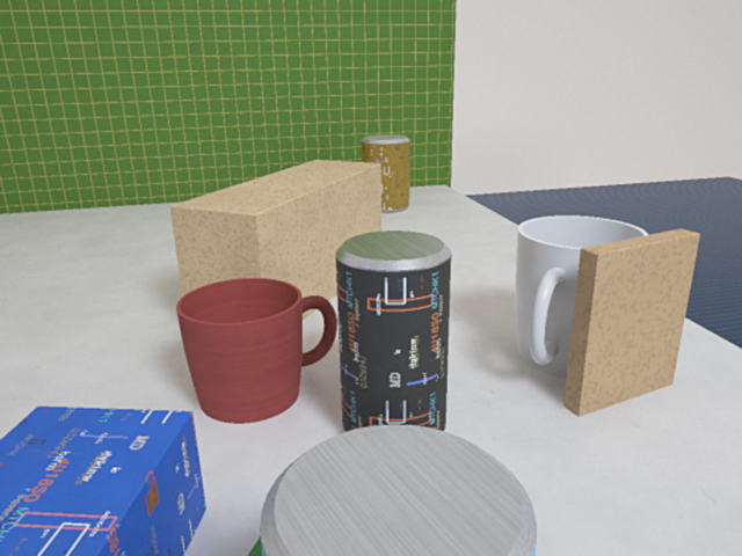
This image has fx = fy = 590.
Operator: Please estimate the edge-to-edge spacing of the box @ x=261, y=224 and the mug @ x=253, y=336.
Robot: 0.032 meters
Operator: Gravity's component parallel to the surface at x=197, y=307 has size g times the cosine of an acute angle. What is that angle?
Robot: 2°
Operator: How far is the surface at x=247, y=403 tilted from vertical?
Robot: 7°
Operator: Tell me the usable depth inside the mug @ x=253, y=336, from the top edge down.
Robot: 0.071 meters
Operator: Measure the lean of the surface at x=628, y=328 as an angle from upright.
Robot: 0°
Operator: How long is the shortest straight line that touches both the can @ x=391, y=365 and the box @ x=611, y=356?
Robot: 0.082 meters
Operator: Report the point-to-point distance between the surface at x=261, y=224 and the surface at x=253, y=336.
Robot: 0.123 meters
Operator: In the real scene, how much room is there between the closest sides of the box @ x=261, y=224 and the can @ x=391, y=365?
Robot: 0.117 meters
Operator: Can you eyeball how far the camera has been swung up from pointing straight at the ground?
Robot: 70°
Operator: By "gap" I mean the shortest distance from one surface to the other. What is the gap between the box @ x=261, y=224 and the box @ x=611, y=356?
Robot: 0.233 meters
